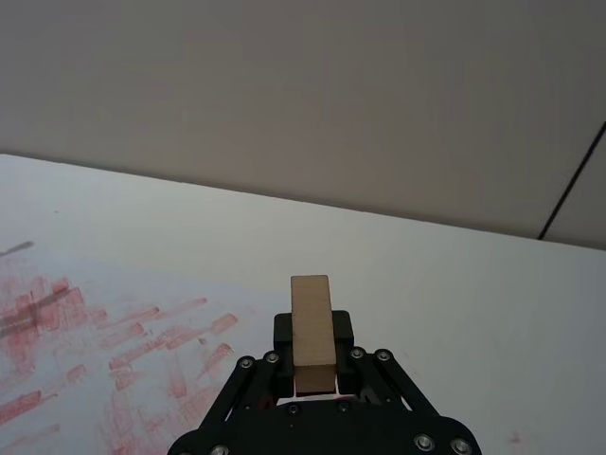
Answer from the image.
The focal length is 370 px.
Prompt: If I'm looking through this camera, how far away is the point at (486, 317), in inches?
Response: 12.2 inches

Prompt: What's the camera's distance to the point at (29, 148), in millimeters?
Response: 470 millimeters

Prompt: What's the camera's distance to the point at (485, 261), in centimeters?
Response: 35.4 centimeters

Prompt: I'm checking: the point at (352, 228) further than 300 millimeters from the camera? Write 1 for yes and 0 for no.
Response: 1

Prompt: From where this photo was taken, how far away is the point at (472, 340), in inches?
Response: 11.5 inches

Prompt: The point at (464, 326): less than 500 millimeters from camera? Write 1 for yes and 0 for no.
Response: 1

